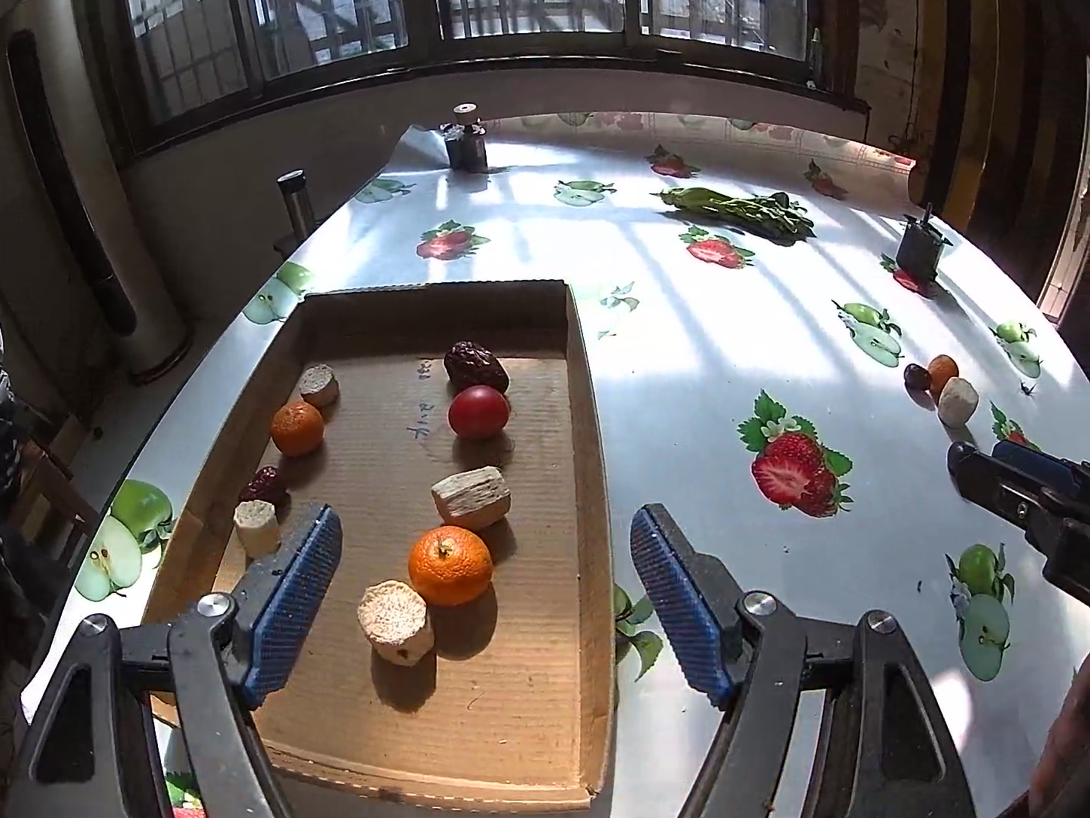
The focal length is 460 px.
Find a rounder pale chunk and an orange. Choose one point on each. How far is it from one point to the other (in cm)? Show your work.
Rounder pale chunk: pixel (395, 619), depth ≈ 16.7 cm
Orange: pixel (449, 561), depth ≈ 17.9 cm
Gap in the image plane ≈ 3.2 cm
Depth gap = 17.9 - 16.7 = 1.2 cm
Straight-line distance = √(gap in the image plane² + depth gap²) = √(3.2² + 1.2²) = 3.4 cm
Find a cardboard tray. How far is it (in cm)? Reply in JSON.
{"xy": [503, 721], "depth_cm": 15.2}
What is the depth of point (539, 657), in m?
0.172
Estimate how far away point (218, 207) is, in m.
1.442
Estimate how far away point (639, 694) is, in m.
0.155
